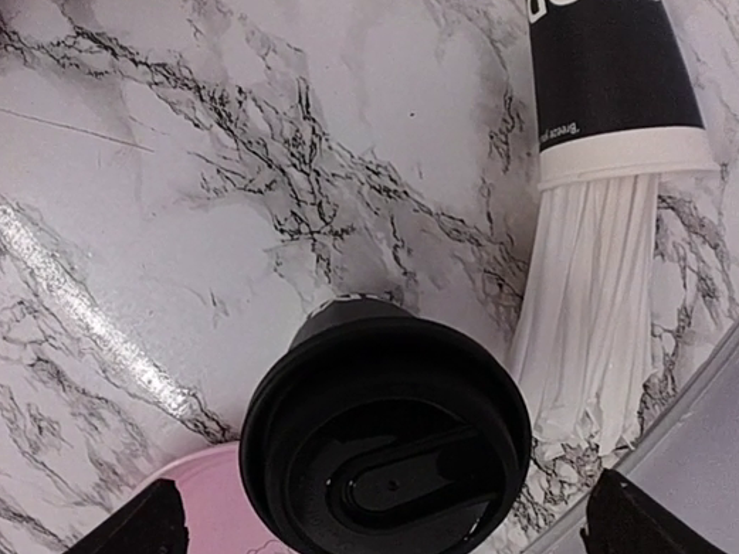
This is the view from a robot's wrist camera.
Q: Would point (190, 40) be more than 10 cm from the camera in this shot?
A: Yep
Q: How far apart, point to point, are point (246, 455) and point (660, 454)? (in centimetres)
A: Around 32.7 cm, point to point.
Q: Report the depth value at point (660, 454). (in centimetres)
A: Around 31.3 cm.
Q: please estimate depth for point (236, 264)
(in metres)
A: Roughly 0.231 m.
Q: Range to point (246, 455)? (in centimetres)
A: Roughly 13.1 cm.
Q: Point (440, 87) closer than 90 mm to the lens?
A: Nope
